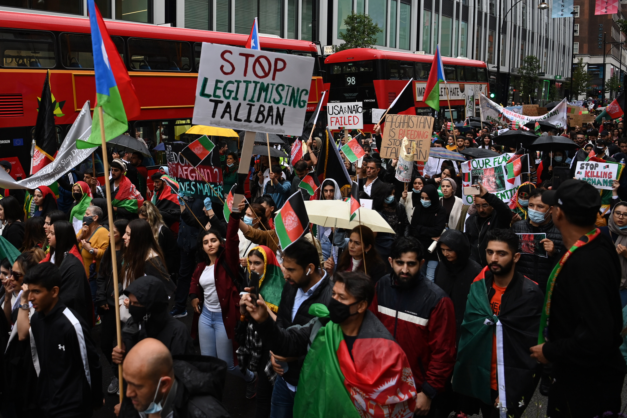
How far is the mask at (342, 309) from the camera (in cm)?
237.0
